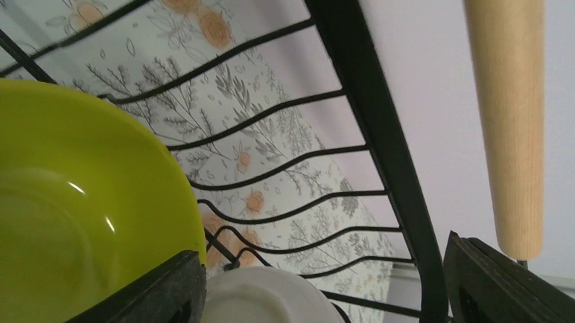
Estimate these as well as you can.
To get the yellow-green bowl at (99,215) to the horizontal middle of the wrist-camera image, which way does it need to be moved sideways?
Right.
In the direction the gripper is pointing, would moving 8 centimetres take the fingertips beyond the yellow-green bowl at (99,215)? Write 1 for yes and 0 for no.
1
